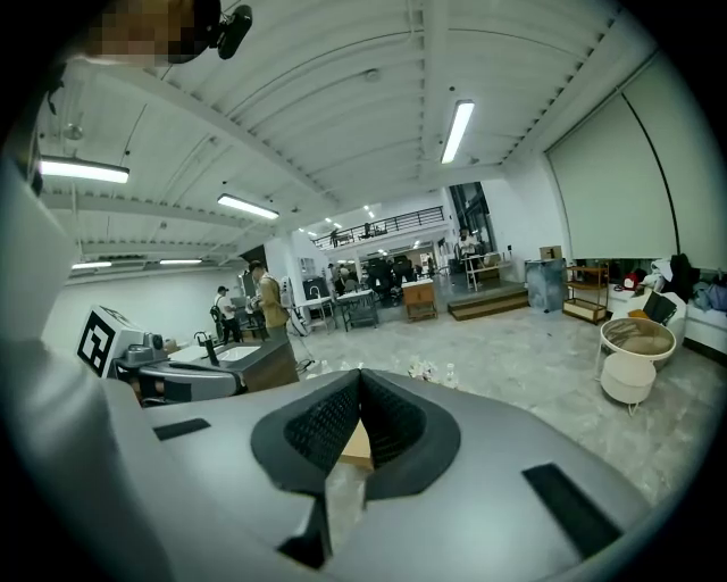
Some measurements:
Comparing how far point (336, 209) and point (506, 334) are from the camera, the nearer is point (506, 334).
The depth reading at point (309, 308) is 4.14 m.
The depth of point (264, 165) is 1.87 m.
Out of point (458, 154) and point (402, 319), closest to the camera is point (458, 154).
